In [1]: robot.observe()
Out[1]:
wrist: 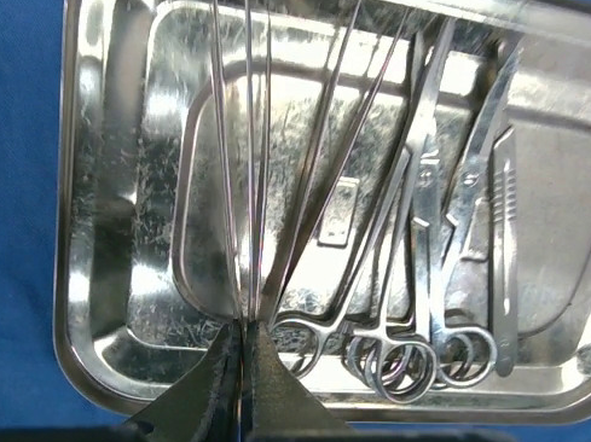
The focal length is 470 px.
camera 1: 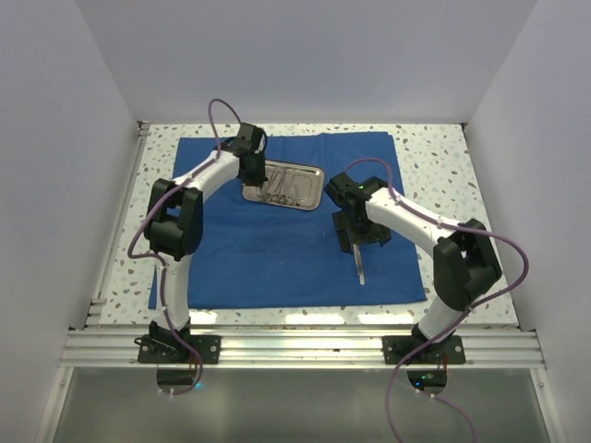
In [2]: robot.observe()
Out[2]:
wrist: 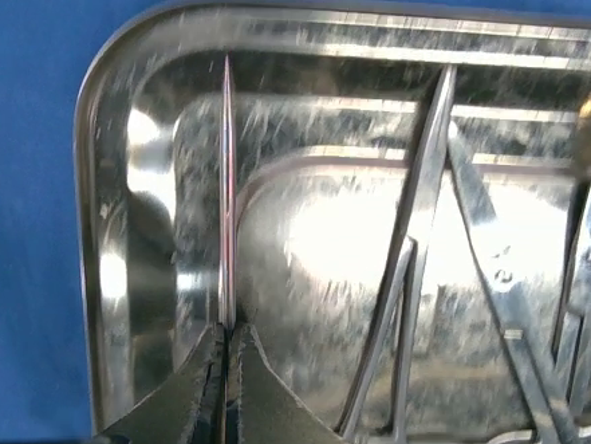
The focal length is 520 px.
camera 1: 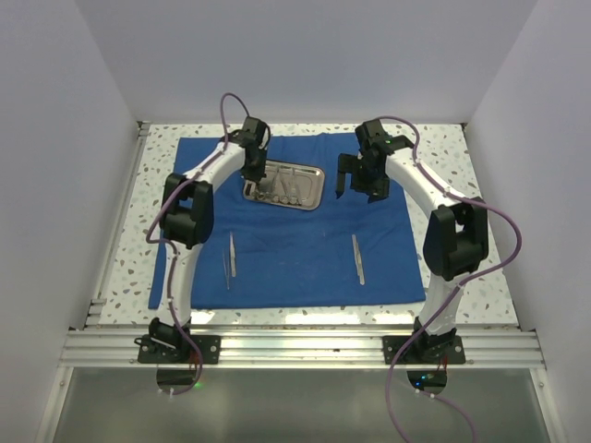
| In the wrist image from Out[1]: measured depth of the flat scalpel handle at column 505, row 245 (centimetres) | 19 |
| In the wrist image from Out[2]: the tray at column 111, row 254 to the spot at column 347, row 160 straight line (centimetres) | 7 |
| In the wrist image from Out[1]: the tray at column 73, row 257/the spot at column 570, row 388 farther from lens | spot at column 570, row 388 |
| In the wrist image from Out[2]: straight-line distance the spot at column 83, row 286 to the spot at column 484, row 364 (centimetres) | 12 |
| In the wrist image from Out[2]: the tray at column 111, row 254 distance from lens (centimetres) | 14 |
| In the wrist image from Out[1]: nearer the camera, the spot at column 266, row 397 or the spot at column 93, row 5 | spot at column 266, row 397 |
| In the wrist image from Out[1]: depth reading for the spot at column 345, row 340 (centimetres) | 19 |
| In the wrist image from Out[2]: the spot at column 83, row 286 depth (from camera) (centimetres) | 14 |
